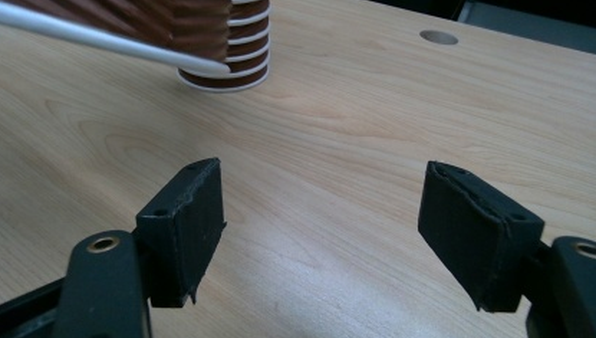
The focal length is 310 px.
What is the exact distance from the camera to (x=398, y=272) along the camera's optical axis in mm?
159

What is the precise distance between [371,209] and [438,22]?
0.391 metres

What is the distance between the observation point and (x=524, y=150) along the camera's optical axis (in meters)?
0.242

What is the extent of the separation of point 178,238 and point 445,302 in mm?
135

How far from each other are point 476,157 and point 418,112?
62 millimetres

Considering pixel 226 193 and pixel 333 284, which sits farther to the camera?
pixel 226 193

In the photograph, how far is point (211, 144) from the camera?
0.220 m

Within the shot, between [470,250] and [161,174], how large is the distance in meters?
0.176

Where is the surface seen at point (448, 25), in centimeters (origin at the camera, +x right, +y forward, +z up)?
(21.6, 44.7, 20.6)

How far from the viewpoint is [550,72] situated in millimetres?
354

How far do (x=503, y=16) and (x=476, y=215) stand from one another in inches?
71.81

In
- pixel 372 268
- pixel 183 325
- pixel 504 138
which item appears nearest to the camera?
pixel 183 325

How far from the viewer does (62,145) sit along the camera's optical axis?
0.683ft

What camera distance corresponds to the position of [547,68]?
36.3 centimetres

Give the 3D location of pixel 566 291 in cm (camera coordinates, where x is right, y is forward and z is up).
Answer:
(4.9, 5.7, -2.2)

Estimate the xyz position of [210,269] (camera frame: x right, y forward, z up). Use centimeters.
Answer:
(-4.3, 15.3, -5.0)

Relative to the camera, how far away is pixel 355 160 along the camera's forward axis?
0.219 metres

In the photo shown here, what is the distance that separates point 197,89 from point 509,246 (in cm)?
25.7

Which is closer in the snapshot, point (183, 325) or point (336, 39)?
point (183, 325)

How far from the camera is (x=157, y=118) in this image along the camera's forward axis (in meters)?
0.238

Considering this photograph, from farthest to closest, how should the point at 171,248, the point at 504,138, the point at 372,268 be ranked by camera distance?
the point at 504,138 → the point at 372,268 → the point at 171,248

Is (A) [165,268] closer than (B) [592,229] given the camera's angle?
Yes

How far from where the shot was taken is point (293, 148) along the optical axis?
22.3 cm
